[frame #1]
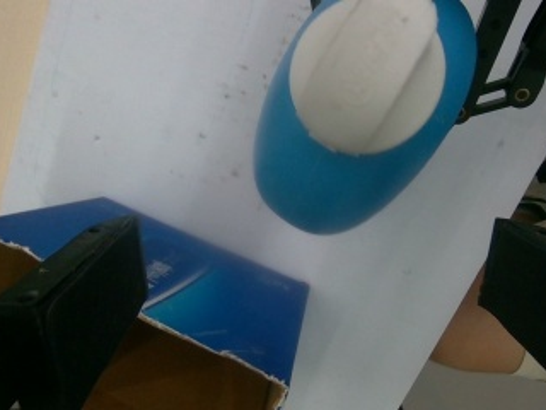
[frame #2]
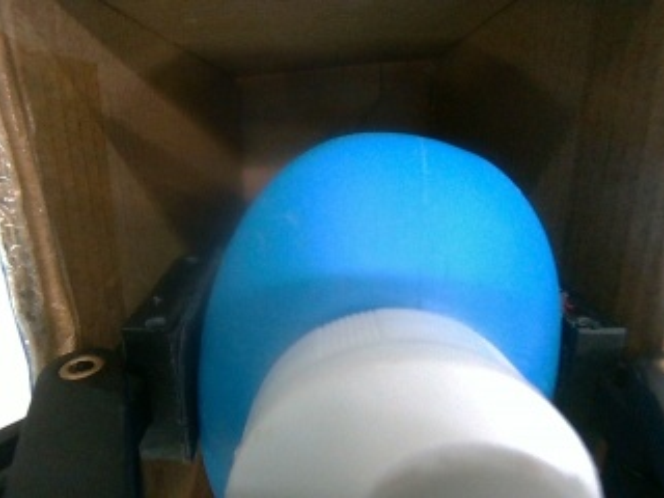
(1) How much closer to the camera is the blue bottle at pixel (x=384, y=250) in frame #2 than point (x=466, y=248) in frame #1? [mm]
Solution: 287mm.
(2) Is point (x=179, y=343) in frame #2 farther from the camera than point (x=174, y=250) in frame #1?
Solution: No.
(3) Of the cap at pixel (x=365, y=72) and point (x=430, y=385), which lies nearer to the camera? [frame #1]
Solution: The cap at pixel (x=365, y=72).
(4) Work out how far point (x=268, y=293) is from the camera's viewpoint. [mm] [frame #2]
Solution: About 70mm.
